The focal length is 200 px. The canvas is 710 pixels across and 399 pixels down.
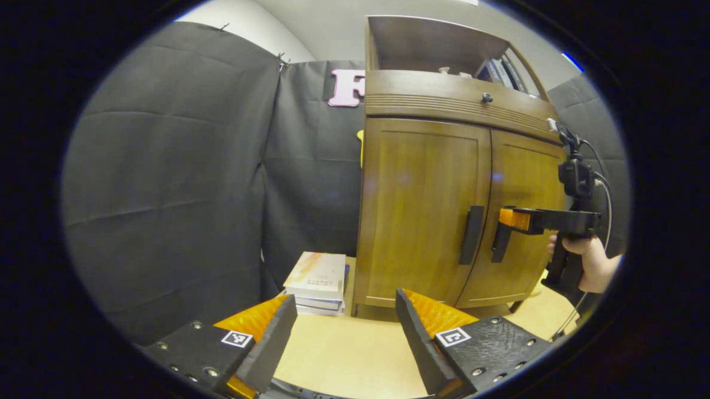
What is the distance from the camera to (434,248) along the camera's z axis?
40.8 cm

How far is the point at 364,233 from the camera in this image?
0.432 meters

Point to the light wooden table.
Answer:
(345, 359)

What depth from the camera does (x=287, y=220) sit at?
95.7cm

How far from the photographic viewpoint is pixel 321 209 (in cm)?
97.1

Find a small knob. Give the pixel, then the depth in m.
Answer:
(487, 97), 0.308 m

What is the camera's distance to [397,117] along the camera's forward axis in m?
0.389

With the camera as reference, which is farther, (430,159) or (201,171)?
(201,171)

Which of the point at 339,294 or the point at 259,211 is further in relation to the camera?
the point at 259,211

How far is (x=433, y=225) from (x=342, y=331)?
1.425 feet

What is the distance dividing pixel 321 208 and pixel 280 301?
2.796ft

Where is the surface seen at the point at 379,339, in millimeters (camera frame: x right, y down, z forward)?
(78, 458, 406)

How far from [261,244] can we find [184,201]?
46.6 centimetres

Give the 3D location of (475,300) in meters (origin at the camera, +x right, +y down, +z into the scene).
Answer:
(0.355, 0.328, 0.396)

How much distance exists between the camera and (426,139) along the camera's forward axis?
0.379 meters

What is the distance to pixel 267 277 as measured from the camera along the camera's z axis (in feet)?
3.013

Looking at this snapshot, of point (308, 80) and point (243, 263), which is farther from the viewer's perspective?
point (308, 80)

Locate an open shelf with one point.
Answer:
(441,48)

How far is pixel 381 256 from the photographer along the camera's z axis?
1.420ft

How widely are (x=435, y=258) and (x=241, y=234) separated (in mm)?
786
